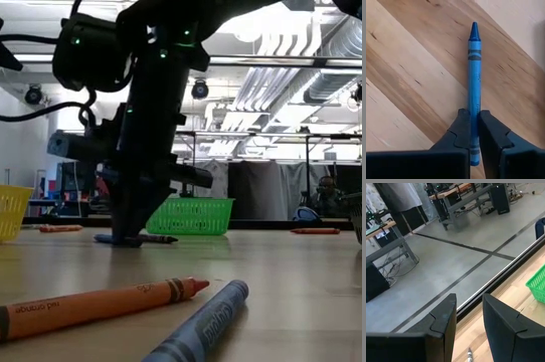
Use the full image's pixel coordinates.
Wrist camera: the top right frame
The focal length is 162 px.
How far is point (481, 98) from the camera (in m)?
0.099
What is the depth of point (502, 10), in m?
0.090
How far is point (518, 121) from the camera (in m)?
0.099
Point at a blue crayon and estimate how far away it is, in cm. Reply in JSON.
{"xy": [473, 70], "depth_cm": 9.1}
